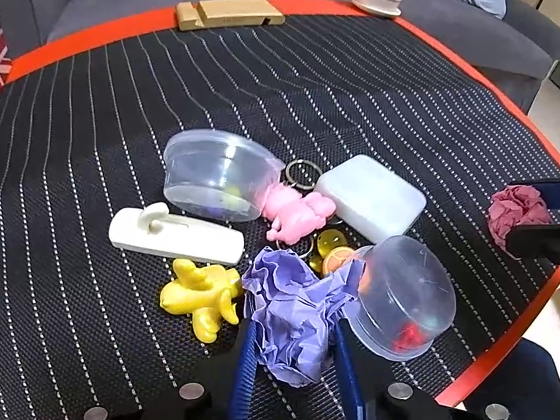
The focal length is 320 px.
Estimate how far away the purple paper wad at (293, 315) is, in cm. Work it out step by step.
Real size ≈ 4.6 cm
Endpoints: (279, 379), (305, 263)
Size in pixels = √((305 - 279)² + (379 - 263)²) = 119 px
Depth = focal length · real size / size in pixels = 320 · 4.6 / 119 = 12.4 cm
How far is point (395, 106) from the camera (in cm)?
26.0
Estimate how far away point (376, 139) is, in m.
0.230
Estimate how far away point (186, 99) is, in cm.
22.3
